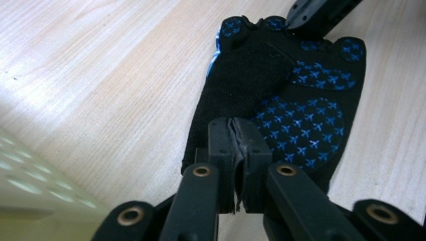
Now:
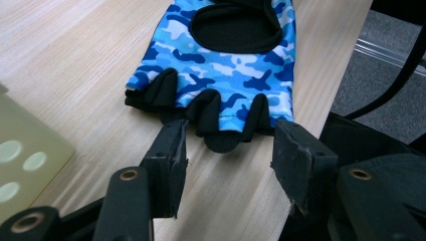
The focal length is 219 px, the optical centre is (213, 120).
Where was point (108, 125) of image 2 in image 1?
[157, 189]
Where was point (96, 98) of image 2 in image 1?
[143, 156]
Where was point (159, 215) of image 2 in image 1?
on the gripper
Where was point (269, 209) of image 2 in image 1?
out of view
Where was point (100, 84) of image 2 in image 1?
[146, 138]
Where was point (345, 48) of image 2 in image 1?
out of view
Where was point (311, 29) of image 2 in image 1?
[392, 52]
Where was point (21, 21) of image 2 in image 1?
[64, 67]
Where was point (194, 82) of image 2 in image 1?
moved
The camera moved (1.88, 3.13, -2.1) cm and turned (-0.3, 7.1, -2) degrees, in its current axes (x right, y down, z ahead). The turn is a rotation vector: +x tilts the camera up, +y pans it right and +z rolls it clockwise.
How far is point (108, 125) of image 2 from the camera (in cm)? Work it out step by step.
In image 1: (157, 189)
Lens distortion: small
With the camera's turn undone = (157, 189) rotated by (0.3, -7.1, 2) degrees = (125, 188)
Disparity in y = 188 - 125 = 63 px
Pixels from centre = 188 - 120 = 68 px
Depth = (focal length * move down - pixels from centre * move ahead) / disparity = (219 * 3.13 - 68 * (-2.1)) / 63 = (685.47 - (-142.8)) / 63 = 828.27 / 63 = 13.1 cm
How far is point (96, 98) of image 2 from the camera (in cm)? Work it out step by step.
In image 1: (143, 156)
Lens distortion: small
With the camera's turn undone = (143, 156) rotated by (0.3, -7.1, 2) degrees = (110, 154)
Disparity in y = 154 - 98 = 56 px
Pixels from centre = 154 - 120 = 34 px
Depth = (focal length * move down - pixels from centre * move ahead) / disparity = (219 * 3.13 - 34 * (-2.1)) / 56 = (685.47 - (-71.4)) / 56 = 756.87 / 56 = 13.5 cm
